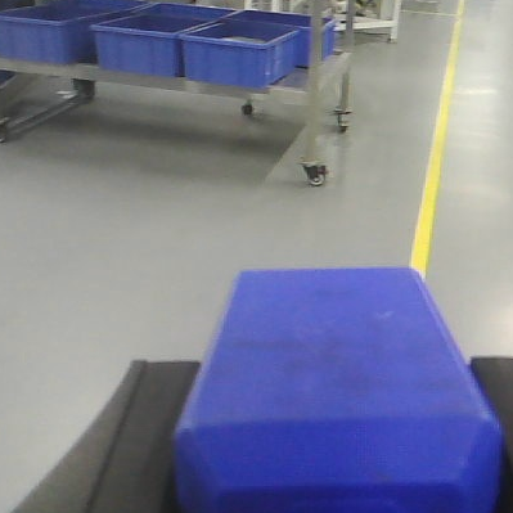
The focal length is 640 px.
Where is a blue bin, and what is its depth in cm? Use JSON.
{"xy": [340, 432], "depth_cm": 7.8}
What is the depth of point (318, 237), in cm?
225.8
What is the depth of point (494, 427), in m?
0.081
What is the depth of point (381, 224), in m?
2.371
